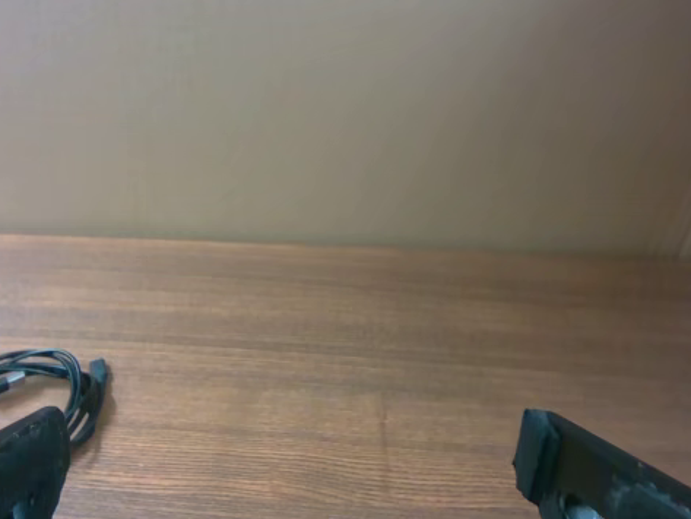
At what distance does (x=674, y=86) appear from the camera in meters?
0.599

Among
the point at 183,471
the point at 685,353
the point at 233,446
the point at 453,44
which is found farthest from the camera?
the point at 453,44

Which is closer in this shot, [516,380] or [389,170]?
[516,380]

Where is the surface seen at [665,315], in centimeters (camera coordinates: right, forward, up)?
(33.8, 53.5, -5.9)

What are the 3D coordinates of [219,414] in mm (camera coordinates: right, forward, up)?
(-94, 347, -116)

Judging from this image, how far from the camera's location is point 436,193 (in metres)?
0.636

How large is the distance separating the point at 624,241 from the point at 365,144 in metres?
0.386

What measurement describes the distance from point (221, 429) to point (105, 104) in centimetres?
43.4

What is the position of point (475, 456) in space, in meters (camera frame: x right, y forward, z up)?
(0.088, 0.334, -0.136)

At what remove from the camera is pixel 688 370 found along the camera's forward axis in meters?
0.447

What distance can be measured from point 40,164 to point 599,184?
729 millimetres

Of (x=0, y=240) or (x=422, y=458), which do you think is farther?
(x=0, y=240)

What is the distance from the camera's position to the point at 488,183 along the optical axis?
636 mm

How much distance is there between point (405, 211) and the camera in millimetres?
643

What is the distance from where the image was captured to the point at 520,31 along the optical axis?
55.7 cm

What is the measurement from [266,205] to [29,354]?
341 millimetres

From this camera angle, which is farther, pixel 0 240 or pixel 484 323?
pixel 0 240

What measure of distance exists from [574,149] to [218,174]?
454 mm

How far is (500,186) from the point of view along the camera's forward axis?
638 mm

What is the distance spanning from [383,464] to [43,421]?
0.275m

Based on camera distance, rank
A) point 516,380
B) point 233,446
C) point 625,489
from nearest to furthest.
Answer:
point 625,489 → point 233,446 → point 516,380

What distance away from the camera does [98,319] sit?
442 mm

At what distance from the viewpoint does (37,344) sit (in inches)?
15.71
